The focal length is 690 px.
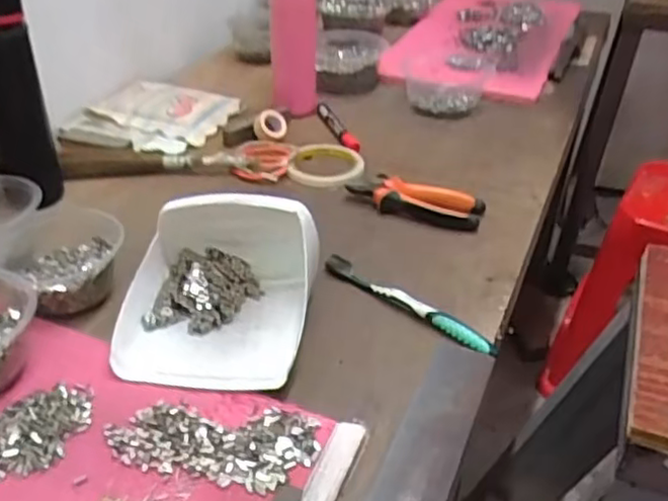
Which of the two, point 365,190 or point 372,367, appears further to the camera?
point 365,190

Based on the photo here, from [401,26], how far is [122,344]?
0.96m

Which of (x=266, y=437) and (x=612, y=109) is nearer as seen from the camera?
(x=266, y=437)

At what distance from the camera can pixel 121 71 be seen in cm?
119.4

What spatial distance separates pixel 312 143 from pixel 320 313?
0.34 metres

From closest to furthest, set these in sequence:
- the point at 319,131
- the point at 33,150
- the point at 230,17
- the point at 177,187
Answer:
1. the point at 33,150
2. the point at 177,187
3. the point at 319,131
4. the point at 230,17

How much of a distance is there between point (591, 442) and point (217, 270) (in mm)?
607

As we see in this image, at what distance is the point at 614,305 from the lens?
1.37 metres

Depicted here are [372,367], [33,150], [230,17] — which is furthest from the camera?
[230,17]

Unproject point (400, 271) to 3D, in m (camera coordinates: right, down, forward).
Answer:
(0.062, 0.020, 0.655)

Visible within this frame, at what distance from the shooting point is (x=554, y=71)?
1122mm

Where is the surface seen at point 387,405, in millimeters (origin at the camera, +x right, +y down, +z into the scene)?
(40, 118, 525)

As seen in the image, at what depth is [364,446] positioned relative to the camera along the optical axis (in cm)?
49.5

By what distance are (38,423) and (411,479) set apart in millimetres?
263

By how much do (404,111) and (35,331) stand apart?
26.45 inches

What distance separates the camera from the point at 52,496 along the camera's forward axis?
43.8 cm

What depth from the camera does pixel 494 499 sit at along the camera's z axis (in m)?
1.10

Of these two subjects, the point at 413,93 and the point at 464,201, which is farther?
the point at 413,93

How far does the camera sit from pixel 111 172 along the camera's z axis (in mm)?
815

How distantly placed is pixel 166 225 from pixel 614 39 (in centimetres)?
118.9

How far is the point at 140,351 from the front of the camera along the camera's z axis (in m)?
0.55

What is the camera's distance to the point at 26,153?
0.73 m

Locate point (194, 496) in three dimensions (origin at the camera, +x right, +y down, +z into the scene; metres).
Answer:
(-0.091, 0.160, 0.443)
